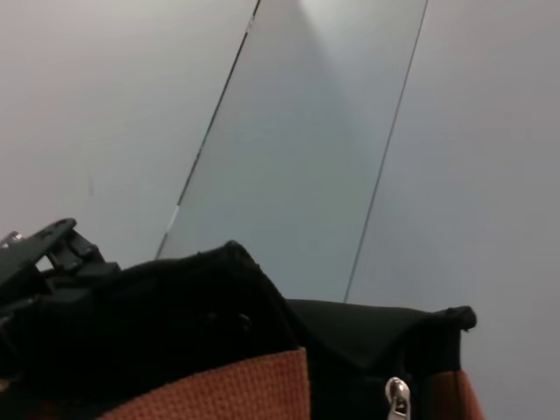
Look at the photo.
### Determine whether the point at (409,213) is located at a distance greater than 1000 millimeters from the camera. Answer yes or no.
No.

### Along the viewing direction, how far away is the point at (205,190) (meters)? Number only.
0.910

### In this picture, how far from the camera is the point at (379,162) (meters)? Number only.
0.722

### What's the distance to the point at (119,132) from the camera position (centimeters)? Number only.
86.5

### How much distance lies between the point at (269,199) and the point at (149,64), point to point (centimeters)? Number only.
32.0

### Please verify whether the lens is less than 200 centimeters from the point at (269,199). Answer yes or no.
Yes.

